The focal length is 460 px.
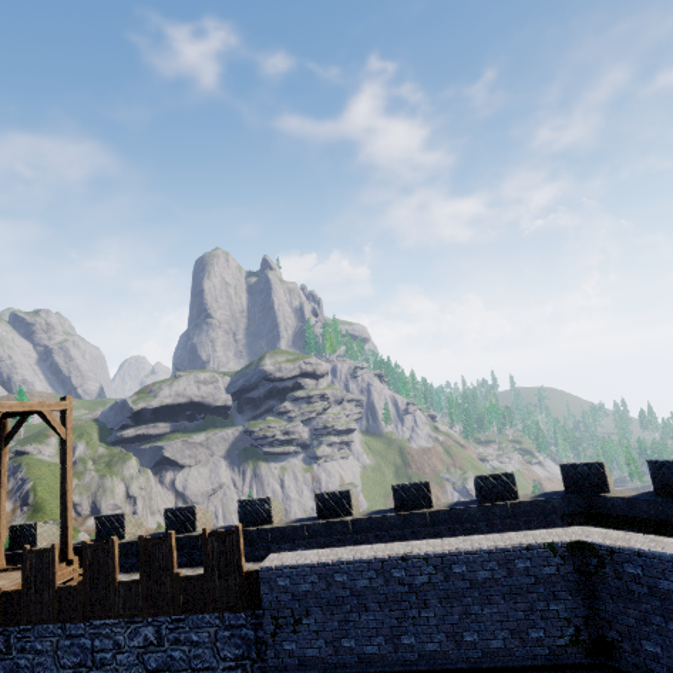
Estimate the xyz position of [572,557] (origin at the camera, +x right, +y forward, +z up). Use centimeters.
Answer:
(563, 1085, -520)

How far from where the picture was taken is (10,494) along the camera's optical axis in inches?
2840

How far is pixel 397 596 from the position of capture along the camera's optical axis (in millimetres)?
11701

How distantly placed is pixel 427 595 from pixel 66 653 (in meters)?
10.8

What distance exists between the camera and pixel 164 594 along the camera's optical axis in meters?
13.6

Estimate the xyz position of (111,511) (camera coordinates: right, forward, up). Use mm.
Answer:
(-36568, 78103, -28524)

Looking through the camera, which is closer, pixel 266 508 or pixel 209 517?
pixel 266 508

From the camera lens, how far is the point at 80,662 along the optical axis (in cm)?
1400

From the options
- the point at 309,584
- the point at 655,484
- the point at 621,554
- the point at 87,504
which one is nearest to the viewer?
the point at 621,554

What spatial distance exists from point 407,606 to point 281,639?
136 inches

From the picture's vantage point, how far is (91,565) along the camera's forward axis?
14254 millimetres

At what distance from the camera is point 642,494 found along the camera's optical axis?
539 inches

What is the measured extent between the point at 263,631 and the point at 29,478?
3025 inches

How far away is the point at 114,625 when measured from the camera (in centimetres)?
1389

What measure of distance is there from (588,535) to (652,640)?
84.8 inches

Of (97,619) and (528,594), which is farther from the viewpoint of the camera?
(97,619)

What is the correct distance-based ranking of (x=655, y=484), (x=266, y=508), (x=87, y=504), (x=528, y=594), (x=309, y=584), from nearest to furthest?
(x=528, y=594), (x=309, y=584), (x=655, y=484), (x=266, y=508), (x=87, y=504)

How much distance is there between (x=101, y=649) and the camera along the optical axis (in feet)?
45.6

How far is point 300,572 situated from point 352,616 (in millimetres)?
1658

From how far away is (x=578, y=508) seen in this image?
48.2 feet

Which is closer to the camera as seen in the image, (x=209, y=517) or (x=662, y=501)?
(x=662, y=501)

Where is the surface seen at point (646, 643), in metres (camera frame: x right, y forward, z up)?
(6.57, 9.70, -6.46)

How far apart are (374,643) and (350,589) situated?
133cm
